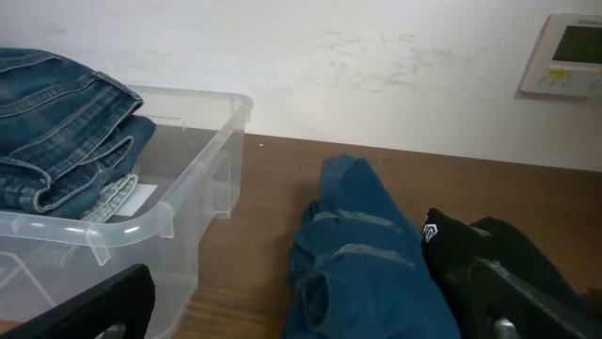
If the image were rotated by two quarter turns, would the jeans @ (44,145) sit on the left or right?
right
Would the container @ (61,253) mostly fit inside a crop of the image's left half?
yes
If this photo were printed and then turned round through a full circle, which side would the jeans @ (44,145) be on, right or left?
left
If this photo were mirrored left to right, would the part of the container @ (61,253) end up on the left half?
no
